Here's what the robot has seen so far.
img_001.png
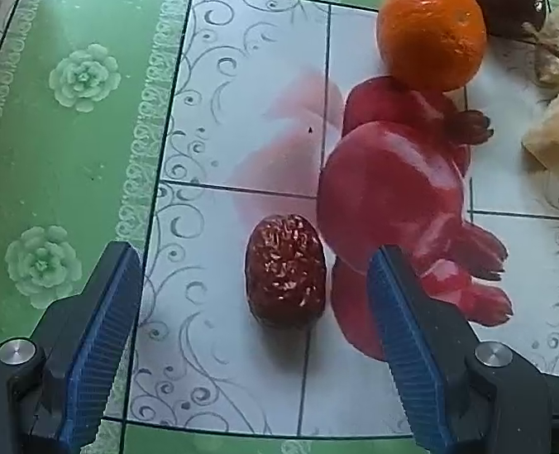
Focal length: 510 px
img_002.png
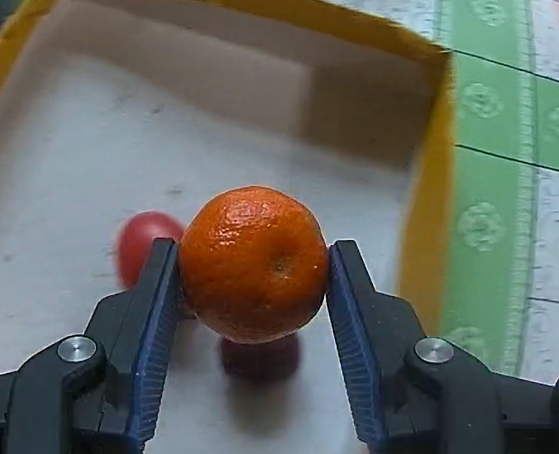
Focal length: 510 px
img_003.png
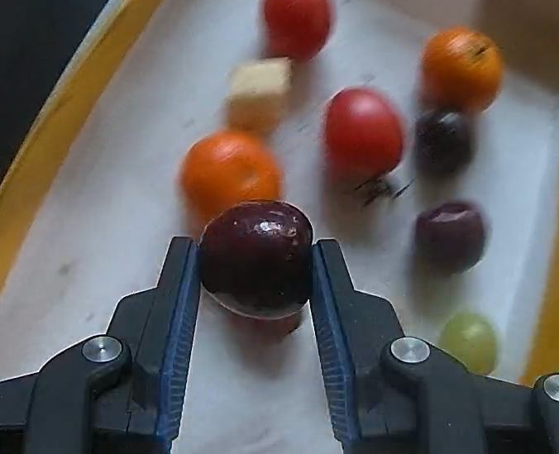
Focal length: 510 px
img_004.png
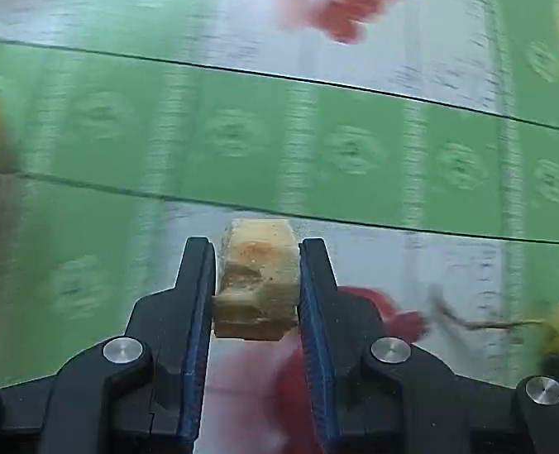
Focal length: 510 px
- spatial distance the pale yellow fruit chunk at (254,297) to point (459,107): 154 mm
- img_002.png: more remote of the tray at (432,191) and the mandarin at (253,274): the tray
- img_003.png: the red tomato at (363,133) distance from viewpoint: 172 mm
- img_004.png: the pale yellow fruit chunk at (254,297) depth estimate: 112 mm
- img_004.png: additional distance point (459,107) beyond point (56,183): 37 mm
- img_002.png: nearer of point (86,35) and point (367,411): point (367,411)
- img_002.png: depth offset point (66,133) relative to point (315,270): 94 mm
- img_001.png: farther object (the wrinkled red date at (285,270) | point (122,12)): point (122,12)
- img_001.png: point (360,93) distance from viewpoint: 156 mm
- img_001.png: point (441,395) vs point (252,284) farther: point (252,284)
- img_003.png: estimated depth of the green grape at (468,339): 172 mm
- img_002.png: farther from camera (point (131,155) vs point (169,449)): point (131,155)
